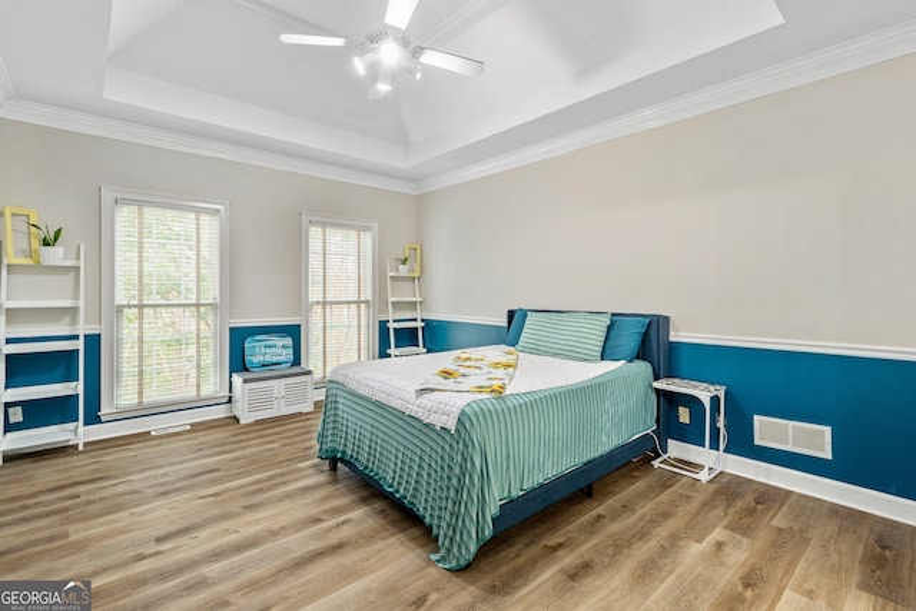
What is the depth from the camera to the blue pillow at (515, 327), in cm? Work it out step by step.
Edges: (522, 308), (510, 346)
Real size across the line of sight ≈ 38.7 cm
Size in the image = √((522 − 510)² + (346 − 308)²) = 40 px
Focal length ≈ 430 px
Distance from the camera = focal length × real size ÷ size in the image = 430 × 38.7 ÷ 40 = 416.0 cm
